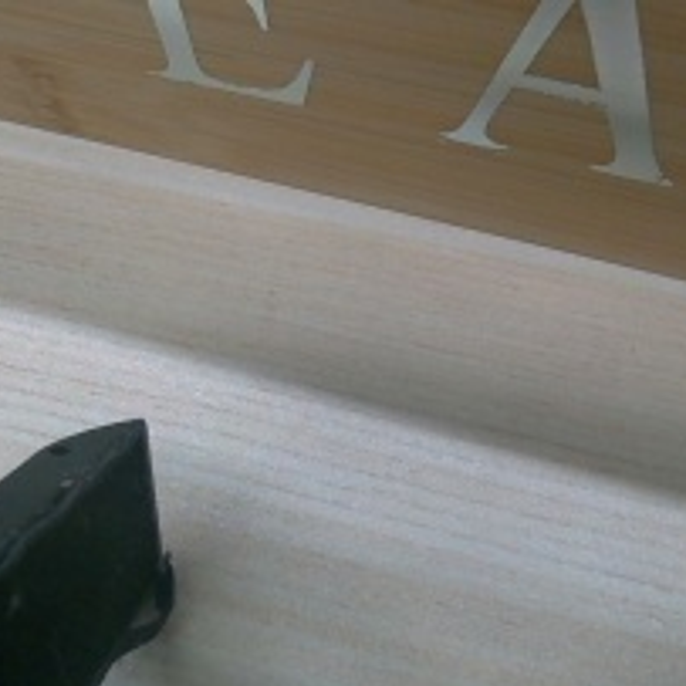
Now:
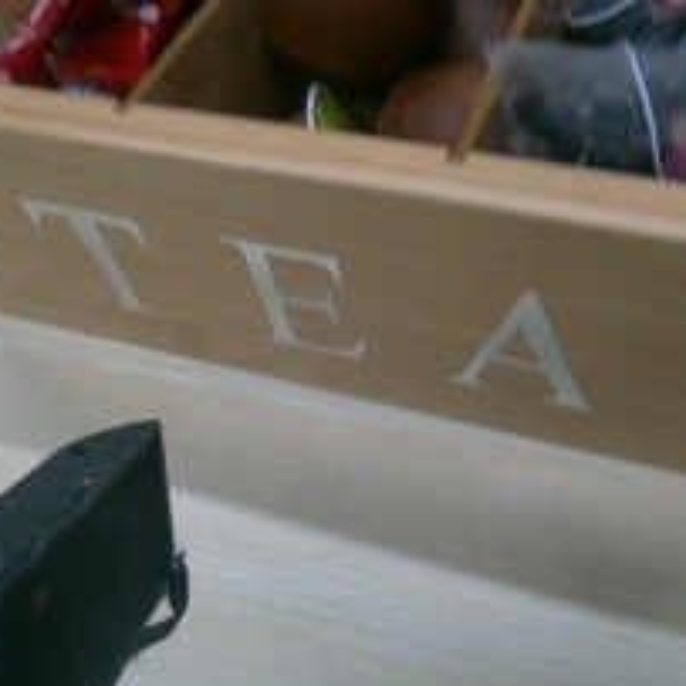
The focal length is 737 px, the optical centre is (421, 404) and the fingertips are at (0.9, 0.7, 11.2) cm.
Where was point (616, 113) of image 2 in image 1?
out of view
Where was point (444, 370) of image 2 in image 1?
[435, 118]
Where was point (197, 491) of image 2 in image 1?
[46, 312]
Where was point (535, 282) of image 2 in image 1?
out of view
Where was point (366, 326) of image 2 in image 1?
[315, 33]
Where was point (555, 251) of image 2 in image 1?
out of view
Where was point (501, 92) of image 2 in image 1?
out of view
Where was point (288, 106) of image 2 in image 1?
out of view
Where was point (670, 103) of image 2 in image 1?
out of view
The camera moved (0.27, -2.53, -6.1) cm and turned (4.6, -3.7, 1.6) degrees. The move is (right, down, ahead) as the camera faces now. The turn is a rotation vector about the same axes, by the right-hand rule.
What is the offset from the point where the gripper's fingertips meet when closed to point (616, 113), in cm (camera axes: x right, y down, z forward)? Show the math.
Same point in image 1: out of view, so can't triangulate
Depth by eye ≈ 14.3 cm
Right of the camera = (x − centre x) × depth ÷ focal length = (616 − 421) × 14.3 ÷ 737 = 3.8 cm
Down from the camera = (y − centre y) × depth ÷ focal length = (113 − 404) × 14.3 ÷ 737 = -5.6 cm
Offset = (right, down, depth) − fingertips = (3.8, -5.6, 14.3) − (0.9, 0.7, 11.2) = (2.9, -6.3, 3.1) cm
Between the fingers? no
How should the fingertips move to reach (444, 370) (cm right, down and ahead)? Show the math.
Same point in image 1: (435, 118)
Lens distortion: small
Without the rotation = (435, 118) rotated by (-4.6, 3.7, -1.6) degrees = (475, 183)
Shift in y = 183 − 370 = -187 px
Pixels from centre = 183 − 404 = -221 px
Depth = (focal length × move down − pixels from centre × move ahead) ÷ shift = (737 × (-2.53) − (-221) × (-6.1)) ÷ (-187) = (-1864.61 − 1348.1) ÷ (-187) = -3212.71 ÷ (-187) = 17.2 cm
Right of the camera = (x − centre x) × depth ÷ focal length = (444 − 421) × 17.2 ÷ 737 = 0.5 cm
Down from the camera = (y − centre y) × depth ÷ focal length = (370 − 404) × 17.2 ÷ 737 = -0.8 cm
Offset = (right, down, depth) − fingertips = (0.5, -0.8, 17.2) − (0.9, 0.7, 11.2) = (-0.4, -1.5, 6.0) cm
Between the fingers? no
